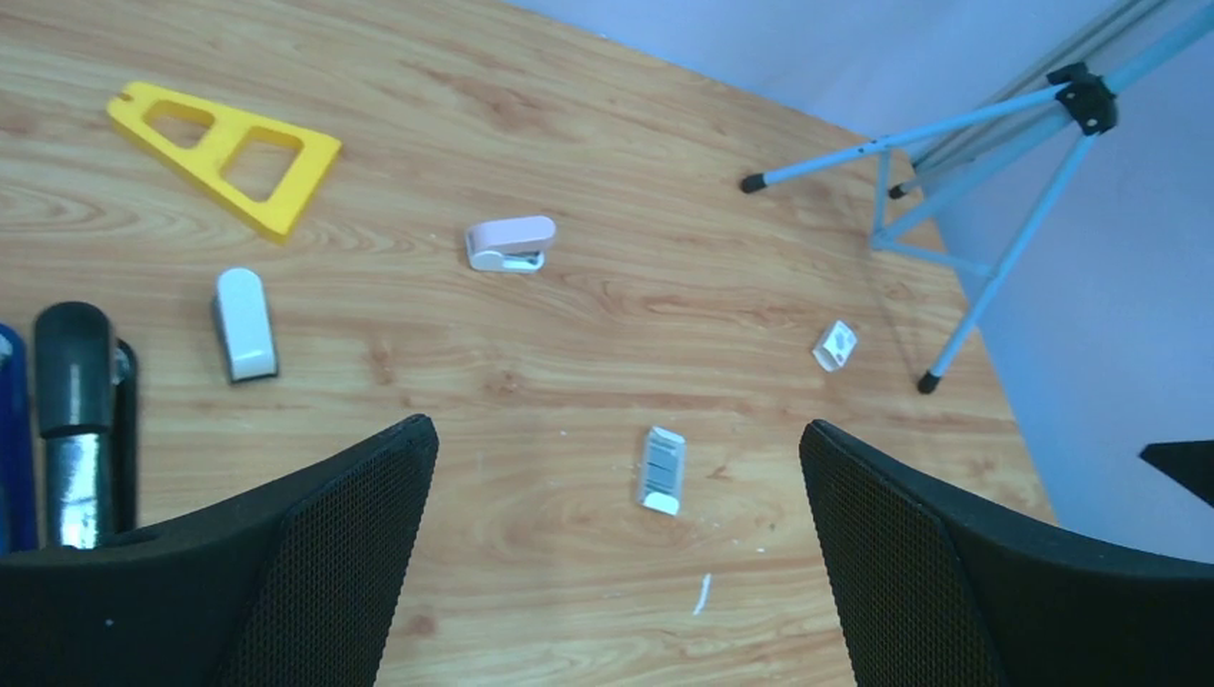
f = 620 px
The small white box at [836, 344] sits 25.5 inches from the camera.
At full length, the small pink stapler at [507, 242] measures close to 2.5 inches.
